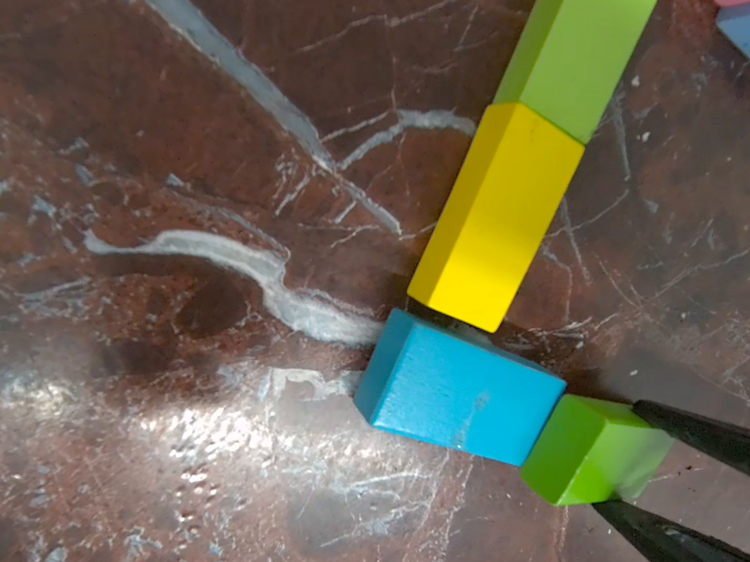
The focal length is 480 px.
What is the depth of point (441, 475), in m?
0.162
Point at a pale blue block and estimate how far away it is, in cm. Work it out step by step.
Location: (447, 390)
Opposite edges: (440, 445), (479, 339)
Apparent size = sqrt((479 - 440)**2 + (445 - 339)**2) = 113 px
Real size ~ 3.1 cm
Distance from the camera = focal length * real size / apparent size = 480 * 3.1 / 113 = 13.2 cm
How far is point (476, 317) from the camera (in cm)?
13.0
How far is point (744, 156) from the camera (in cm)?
15.6
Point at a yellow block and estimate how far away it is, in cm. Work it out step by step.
Location: (522, 158)
Opposite edges: (450, 194), (543, 236)
Apparent size = sqrt((543 - 450)**2 + (236 - 194)**2) = 102 px
Real size ~ 2.7 cm
Distance from the camera = focal length * real size / apparent size = 480 * 2.7 / 102 = 12.7 cm
